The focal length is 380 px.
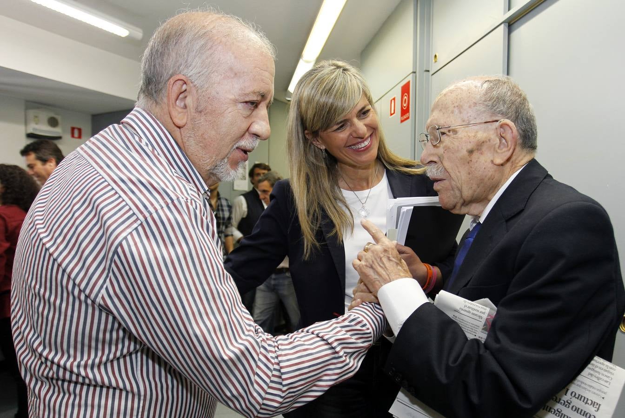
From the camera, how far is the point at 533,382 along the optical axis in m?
0.83

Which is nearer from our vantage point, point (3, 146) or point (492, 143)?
point (492, 143)

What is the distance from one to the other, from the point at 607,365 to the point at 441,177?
67cm

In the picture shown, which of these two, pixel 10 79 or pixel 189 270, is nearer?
pixel 189 270

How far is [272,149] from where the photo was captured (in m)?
7.39

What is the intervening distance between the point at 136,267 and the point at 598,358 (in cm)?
105

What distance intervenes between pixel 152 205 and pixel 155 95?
0.42m

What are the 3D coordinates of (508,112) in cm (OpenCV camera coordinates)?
(58, -29, 113)

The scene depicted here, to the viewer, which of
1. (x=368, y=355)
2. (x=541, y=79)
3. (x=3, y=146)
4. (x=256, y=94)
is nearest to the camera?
(x=256, y=94)

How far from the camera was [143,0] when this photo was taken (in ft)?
12.5

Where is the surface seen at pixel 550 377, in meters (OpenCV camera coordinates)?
(0.52, 0.37, 0.83)

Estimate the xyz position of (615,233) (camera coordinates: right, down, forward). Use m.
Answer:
(1.25, 0.10, 1.57)

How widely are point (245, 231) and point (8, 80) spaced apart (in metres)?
3.37

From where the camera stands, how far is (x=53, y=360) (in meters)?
0.81

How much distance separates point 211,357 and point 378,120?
1.31 meters

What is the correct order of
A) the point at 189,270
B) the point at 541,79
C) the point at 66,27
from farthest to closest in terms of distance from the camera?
1. the point at 66,27
2. the point at 541,79
3. the point at 189,270

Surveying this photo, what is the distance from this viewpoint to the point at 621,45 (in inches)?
58.6

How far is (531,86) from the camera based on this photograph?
204 cm

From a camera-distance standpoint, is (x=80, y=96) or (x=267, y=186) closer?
(x=267, y=186)

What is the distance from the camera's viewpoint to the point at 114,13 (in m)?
4.07

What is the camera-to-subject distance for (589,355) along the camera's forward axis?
88 cm

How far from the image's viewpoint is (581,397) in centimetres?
91

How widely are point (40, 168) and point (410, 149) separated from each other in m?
3.40
